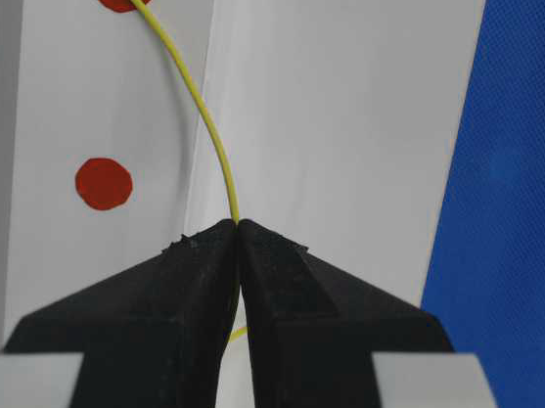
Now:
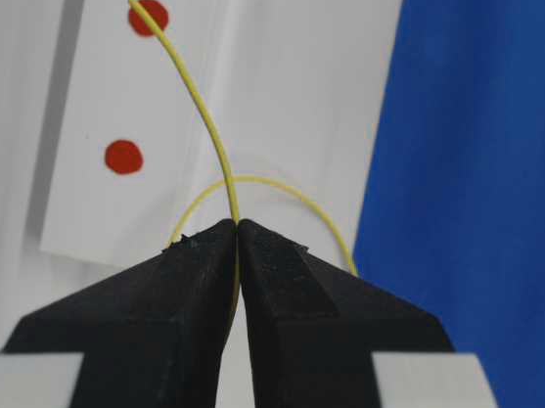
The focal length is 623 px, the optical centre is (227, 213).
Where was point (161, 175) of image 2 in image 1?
hidden
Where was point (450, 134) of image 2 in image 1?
[527, 277]
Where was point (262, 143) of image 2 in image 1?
hidden
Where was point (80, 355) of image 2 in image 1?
on the gripper
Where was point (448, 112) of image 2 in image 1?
[526, 249]
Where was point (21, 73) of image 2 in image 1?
out of view
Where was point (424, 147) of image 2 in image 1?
[490, 294]
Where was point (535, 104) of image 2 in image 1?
out of view
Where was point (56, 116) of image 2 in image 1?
[0, 292]
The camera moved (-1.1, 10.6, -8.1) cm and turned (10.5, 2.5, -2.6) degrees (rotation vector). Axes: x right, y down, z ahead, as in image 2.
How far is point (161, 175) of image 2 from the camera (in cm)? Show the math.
Same point in image 1: hidden, so can't triangulate
Depth ≈ 27.0 cm
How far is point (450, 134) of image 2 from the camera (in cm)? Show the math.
Same point in image 1: (527, 277)
Lens distortion: small
Without the rotation = (527, 277) rotated by (-10.5, -2.5, 2.6) degrees = (499, 407)
Shift in y = 407 - 134 = 273 px
Pixels from centre = 407 - 213 = 194 px
Depth = (focal length × move down - pixels from centre × move ahead) / shift = (623 × 10.6 - 194 × (-8.1)) / 273 = (6603.8 - (-1571.4)) / 273 = 8175.2 / 273 = 29.9 cm
